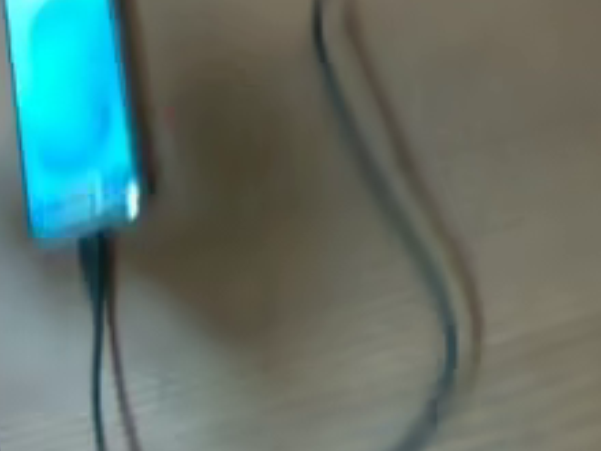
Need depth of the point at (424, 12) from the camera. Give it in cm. 35.2 centimetres.
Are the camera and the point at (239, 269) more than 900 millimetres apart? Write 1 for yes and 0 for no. 0
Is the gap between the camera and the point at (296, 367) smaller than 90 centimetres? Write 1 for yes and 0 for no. 1
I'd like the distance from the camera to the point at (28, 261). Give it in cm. 44.8 centimetres.
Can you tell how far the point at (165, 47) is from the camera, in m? 0.419 metres.
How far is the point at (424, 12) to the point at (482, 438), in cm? 16.7 centimetres.
